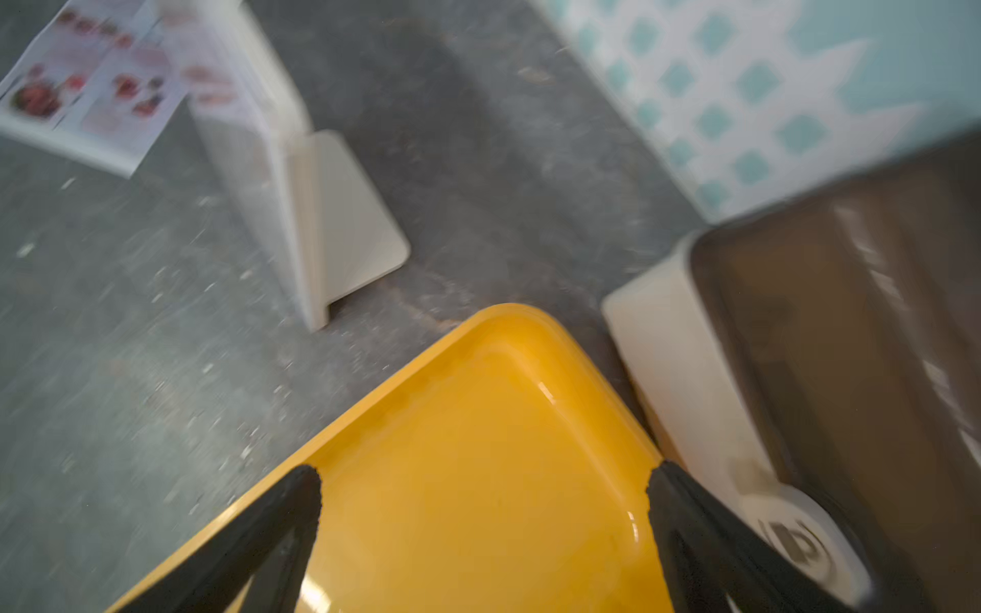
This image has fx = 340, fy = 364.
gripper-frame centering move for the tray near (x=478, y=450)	left by 0.2 in, down by 6.1 in
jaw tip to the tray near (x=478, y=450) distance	8.4 in
